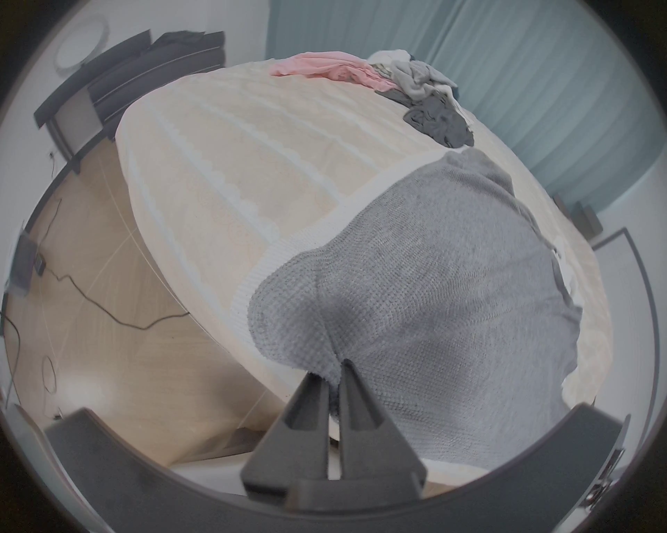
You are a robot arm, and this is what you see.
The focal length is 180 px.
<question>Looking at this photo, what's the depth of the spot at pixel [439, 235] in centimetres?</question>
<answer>roughly 16.3 cm</answer>
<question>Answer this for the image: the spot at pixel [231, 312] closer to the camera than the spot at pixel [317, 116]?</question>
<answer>yep</answer>
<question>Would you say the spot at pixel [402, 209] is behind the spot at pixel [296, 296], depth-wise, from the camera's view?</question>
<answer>yep</answer>
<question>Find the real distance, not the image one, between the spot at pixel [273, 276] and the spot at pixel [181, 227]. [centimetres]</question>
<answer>roughly 11.5 cm</answer>
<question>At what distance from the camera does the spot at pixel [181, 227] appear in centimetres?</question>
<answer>roughly 14.1 cm</answer>
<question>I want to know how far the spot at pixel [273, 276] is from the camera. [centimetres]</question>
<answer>roughly 12.1 cm</answer>
